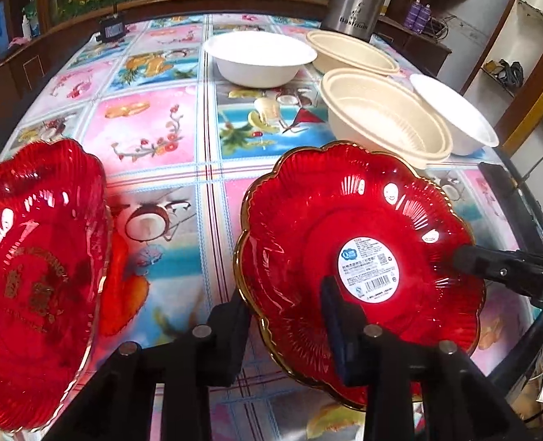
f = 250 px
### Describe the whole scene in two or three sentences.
A table with a colourful, patterned covering holds two shiny red dishes with scalloped, gold-coloured rims. Behind them are several white and cream bowls. Black gripper fingers reach in from the bottom and right edges of the photo.

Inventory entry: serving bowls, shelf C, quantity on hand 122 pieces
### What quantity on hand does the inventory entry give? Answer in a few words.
122 pieces

### how far apart the labelled red plate seen at [371, 228] and the surface at [299, 186]
That's roughly 59 mm.

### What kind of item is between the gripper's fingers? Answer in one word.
Bowl

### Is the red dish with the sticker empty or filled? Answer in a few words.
Empty, apart from the sticker

